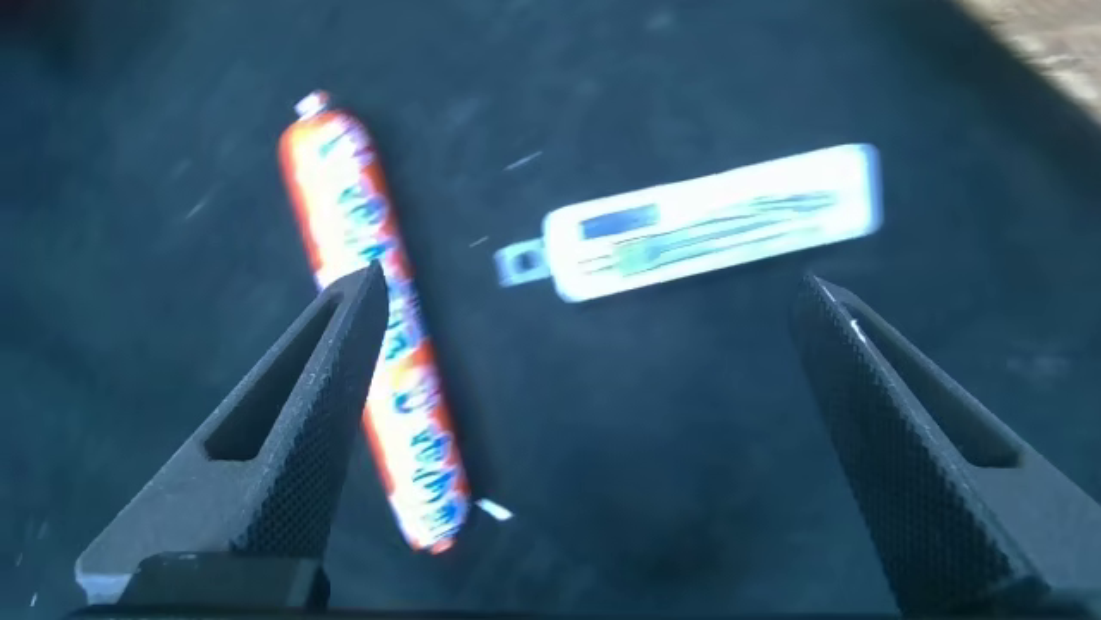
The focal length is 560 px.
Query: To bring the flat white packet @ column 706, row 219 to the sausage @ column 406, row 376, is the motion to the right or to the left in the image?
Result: left
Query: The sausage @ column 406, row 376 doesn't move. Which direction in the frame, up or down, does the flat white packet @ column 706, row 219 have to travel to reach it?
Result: down
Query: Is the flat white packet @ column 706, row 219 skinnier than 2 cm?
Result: no
